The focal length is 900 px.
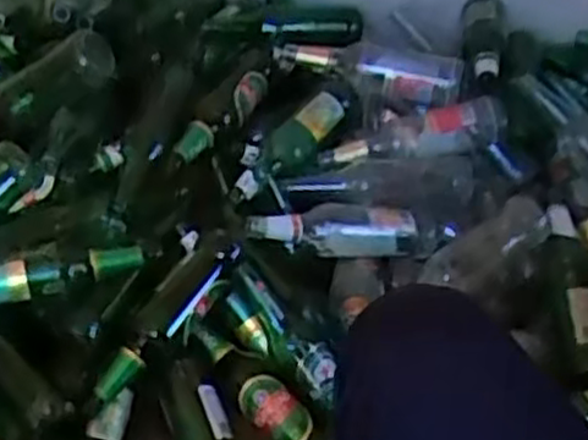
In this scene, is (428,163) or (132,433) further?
(428,163)

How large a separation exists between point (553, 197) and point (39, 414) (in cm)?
69.2

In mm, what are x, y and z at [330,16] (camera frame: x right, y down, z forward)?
(56, -311, 1398)

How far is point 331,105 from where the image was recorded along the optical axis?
3.975ft

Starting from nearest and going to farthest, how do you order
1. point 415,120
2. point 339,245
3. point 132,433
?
point 132,433 < point 339,245 < point 415,120

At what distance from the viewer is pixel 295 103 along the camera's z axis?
4.281 ft

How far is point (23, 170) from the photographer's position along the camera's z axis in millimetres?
1093

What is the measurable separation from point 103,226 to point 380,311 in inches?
23.22

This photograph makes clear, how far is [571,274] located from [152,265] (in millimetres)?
542

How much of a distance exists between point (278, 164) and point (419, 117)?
0.24m

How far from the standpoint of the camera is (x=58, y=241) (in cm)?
106.2

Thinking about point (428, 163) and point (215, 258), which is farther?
point (428, 163)

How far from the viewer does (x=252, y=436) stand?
1021 mm

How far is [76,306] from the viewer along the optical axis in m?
1.04

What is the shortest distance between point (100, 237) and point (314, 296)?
279mm

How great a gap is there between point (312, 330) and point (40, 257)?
33.6 cm

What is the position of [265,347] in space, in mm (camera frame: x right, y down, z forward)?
(-35, 158, 1105)

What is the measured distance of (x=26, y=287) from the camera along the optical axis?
1020 mm

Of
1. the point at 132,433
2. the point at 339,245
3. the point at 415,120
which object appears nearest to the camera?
the point at 132,433

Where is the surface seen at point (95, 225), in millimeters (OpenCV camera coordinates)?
(-247, 7, 1122)

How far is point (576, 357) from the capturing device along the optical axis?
3.486 ft

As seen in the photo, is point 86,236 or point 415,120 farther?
point 415,120

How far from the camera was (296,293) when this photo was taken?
114.5 cm
